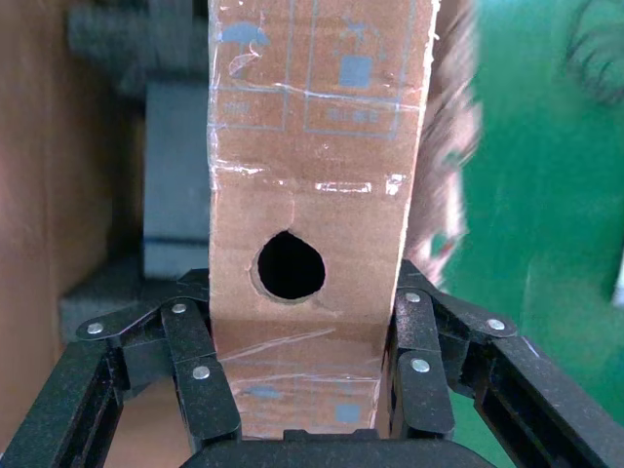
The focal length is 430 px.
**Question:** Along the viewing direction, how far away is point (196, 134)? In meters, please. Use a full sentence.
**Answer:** Point (196, 134) is at a depth of 0.420 meters.

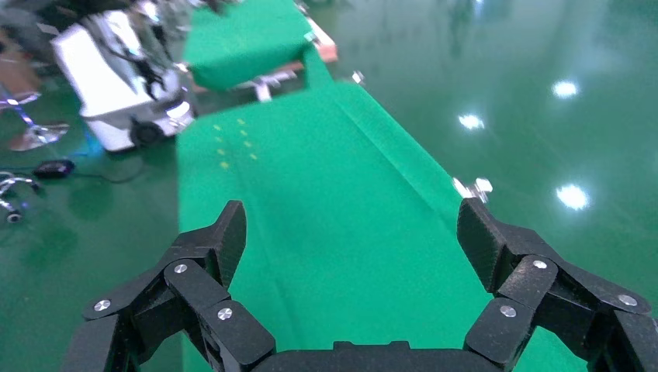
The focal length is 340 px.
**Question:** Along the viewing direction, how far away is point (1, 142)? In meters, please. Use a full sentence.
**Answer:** Point (1, 142) is at a depth of 2.167 meters.

